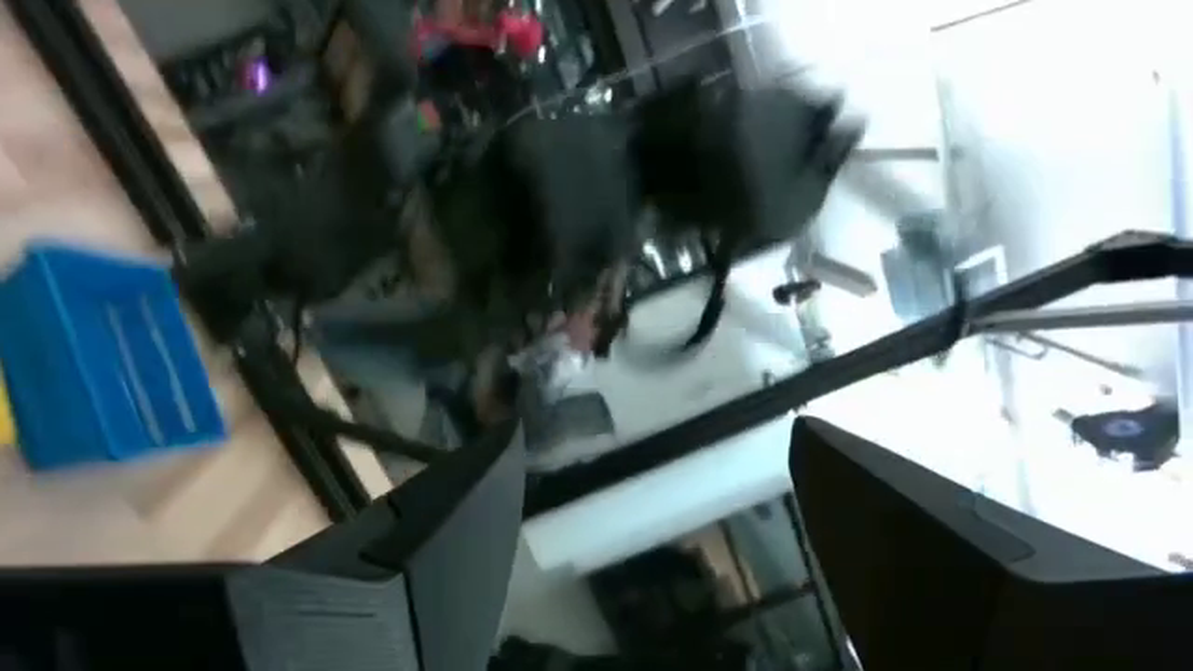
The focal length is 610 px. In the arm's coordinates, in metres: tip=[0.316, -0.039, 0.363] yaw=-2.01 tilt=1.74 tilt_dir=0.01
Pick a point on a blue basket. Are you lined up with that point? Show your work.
Blue basket: pixel (84, 388)
Spot straight below the gripper: left of the image
Error right in the image ≈ -0.147 m, after correcting for the viewing angle (in raw pixels, the point is right of the landing spot)
Error up in the image ≈ 0.263 m
Image right, in the arm's axes = (cos(yaw), sin(yaw)) = (cos(-2.01), sin(-2.01)) = (-0.425, -0.905)
Image up, in the arm's axes = (-sin(yaw), cos(yaw)) = (0.905, -0.425)
Move = error right × image right + error up × image up = -0.147 × (-0.425, -0.905) + 0.263 × (0.905, -0.425) = (0.300, 0.021) m
Target = tip + move = (0.316, -0.039) + (0.300, 0.021) = (0.616, -0.018) m
Length of the move = √(0.300² + 0.021²) = 0.301 m
Lined up (within 0.02 m)? 0.301 ≥ 0.02, so no
